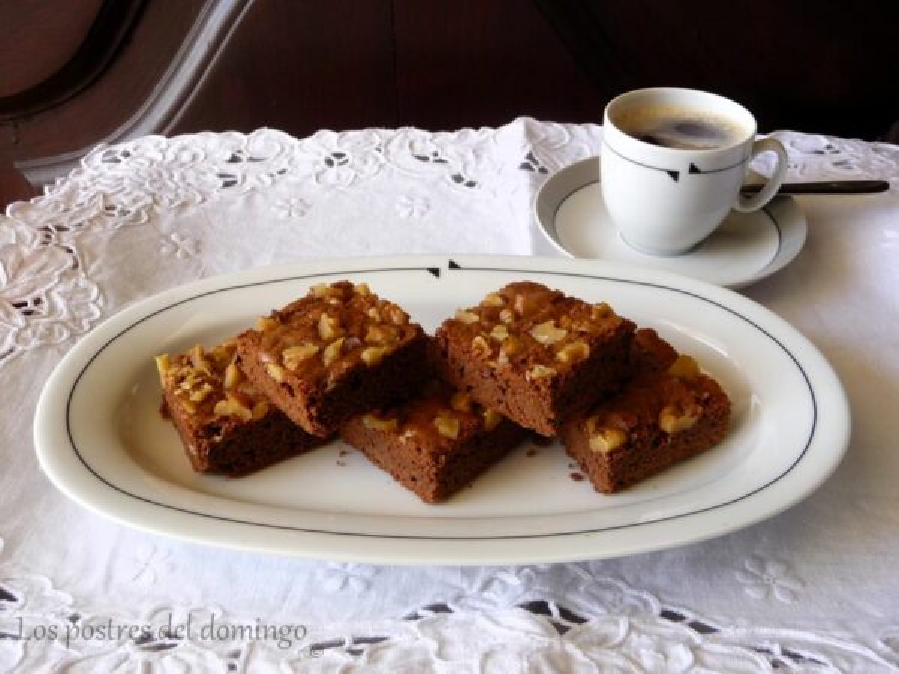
1. Would the brownie square seen at (535, 354) go between two walls 0.04 metres apart? (Y/N)
N.
2. Give your best guess for how wide the white coffee cup is. Measure in meters. No need to be exact.
0.07 metres.
3. To grasp the coffee cup handle seen at (772, 181), what opening width is needed? Measure in meters. No need to be exact.
0.02 metres.
